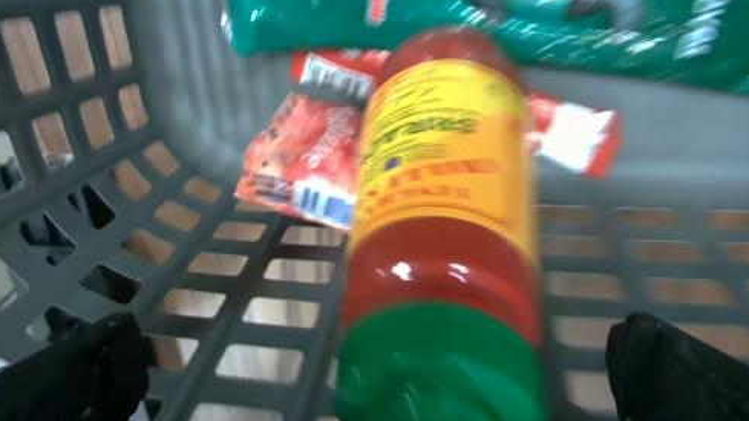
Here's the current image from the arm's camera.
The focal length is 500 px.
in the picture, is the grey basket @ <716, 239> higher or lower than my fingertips Higher
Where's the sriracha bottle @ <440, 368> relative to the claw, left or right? Right
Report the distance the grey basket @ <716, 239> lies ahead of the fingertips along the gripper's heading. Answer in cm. 10.3 centimeters
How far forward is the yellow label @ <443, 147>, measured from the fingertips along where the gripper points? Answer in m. 0.060 meters
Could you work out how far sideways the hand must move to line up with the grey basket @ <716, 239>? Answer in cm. Right by 14.1 centimeters
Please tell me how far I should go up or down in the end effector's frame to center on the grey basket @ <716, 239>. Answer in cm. Down by 4.9 centimeters
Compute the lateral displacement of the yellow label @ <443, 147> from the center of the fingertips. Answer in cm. Right by 1.7 centimeters
